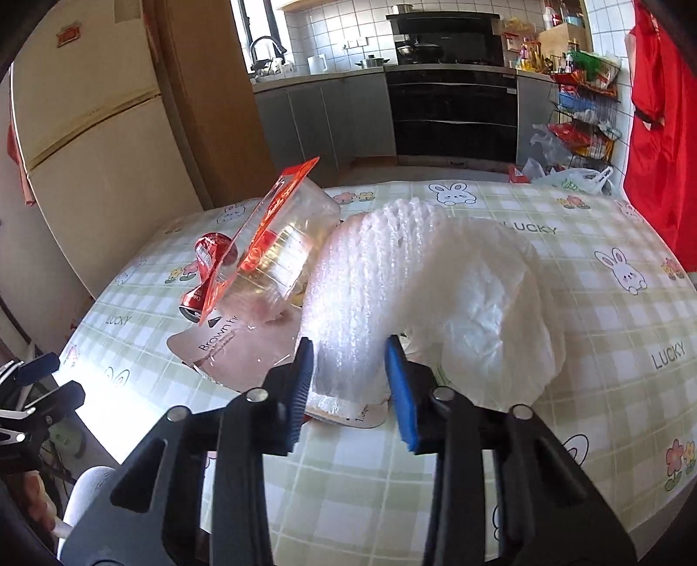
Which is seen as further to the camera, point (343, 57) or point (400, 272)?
point (343, 57)

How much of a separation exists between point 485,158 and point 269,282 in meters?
2.00

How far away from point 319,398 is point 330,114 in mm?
1797

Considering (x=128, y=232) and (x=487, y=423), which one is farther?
(x=128, y=232)

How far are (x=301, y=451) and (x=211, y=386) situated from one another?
4.66 inches

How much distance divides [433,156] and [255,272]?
199.1 cm

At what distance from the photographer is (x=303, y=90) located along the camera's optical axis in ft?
3.93

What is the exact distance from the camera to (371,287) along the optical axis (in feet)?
0.42

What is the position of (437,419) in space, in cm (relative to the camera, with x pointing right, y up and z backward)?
(2.6, -4.1, -6.8)

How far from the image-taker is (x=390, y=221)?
140 mm

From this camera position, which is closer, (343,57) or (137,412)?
(137,412)

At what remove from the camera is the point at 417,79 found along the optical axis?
1412 mm

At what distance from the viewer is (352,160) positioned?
75.70 inches

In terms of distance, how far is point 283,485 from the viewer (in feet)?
0.50

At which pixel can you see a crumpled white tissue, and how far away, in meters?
(484, 305), 0.129 meters

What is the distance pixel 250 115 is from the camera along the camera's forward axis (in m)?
0.82

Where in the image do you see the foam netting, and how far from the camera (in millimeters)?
(362, 283), 130 millimeters

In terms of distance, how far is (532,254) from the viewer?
0.639ft

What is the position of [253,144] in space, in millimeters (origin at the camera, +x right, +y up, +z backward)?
(-360, 507, -877)
